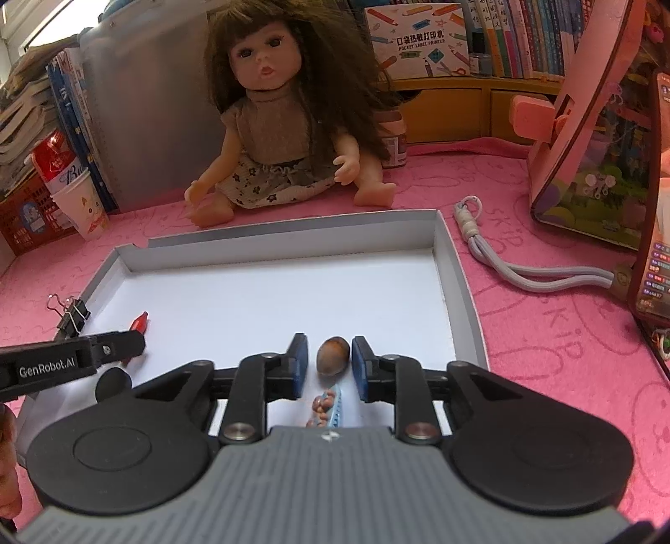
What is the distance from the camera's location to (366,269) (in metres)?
0.225

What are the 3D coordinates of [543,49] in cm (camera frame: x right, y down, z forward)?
(29.7, -30.4, 27.8)

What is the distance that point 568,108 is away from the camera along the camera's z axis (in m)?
0.183

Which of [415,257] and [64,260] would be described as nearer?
[415,257]

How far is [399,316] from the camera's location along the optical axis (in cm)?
19.1

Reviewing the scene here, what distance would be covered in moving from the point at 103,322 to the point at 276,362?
23.5 cm

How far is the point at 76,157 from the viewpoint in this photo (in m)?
0.329

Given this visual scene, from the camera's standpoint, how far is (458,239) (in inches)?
9.26

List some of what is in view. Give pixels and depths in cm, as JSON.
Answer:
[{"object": "grey lanyard", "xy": [523, 268], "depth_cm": 19.0}, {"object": "small blue-and-brown trinket", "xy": [328, 405], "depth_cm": 14.4}]

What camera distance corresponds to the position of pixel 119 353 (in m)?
0.150

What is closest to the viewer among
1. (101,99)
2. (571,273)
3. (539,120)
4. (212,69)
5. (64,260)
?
(571,273)

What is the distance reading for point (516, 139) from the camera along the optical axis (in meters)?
0.328

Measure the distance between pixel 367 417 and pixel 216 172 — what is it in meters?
0.281

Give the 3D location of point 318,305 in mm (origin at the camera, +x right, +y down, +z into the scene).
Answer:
(-8, 26, 210)

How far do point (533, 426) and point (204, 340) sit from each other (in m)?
0.202

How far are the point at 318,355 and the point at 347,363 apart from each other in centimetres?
1.8

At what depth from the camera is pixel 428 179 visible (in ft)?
1.020

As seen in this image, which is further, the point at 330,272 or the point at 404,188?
the point at 404,188
